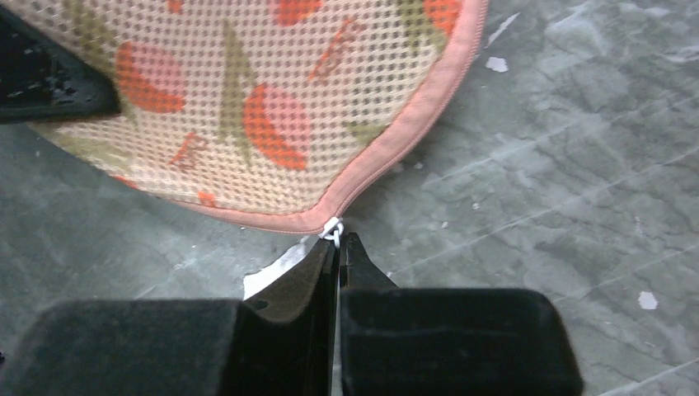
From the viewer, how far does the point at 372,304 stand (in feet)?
0.108

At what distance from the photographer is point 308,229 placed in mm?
126

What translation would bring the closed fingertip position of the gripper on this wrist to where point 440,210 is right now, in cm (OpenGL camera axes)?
(4.1, 1.3, 0.0)

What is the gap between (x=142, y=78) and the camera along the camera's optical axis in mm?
121

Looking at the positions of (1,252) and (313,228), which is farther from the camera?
(1,252)

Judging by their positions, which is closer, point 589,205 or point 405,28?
point 405,28

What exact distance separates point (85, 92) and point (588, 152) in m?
0.186

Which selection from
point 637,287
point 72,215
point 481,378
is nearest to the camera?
point 481,378

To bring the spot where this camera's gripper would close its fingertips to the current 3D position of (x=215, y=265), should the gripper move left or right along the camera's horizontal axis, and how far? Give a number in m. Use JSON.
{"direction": "left", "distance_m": 0.057}

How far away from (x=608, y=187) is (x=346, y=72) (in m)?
0.114

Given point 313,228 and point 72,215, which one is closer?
point 313,228

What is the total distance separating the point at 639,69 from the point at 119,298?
24.5 centimetres

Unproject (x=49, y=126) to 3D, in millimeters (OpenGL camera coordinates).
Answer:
(-103, 23, -119)

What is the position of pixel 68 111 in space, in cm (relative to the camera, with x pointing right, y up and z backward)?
(-9.2, 2.7, -11.4)

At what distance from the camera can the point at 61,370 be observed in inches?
1.15

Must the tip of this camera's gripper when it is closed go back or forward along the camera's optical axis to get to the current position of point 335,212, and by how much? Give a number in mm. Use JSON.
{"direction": "back", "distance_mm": 26}

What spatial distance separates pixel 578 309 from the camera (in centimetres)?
14.2

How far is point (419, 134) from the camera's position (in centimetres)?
11.6

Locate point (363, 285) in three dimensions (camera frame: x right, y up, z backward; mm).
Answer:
(2, -22, -88)

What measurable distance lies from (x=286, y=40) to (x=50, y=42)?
7.3 centimetres

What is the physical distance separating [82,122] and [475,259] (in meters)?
0.154

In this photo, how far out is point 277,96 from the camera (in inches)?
4.63

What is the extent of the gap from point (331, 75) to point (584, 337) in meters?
0.140

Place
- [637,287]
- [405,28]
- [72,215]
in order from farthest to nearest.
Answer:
1. [72,215]
2. [637,287]
3. [405,28]

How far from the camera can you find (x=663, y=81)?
141mm

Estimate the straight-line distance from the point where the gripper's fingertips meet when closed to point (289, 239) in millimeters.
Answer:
24

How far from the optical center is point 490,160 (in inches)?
5.82
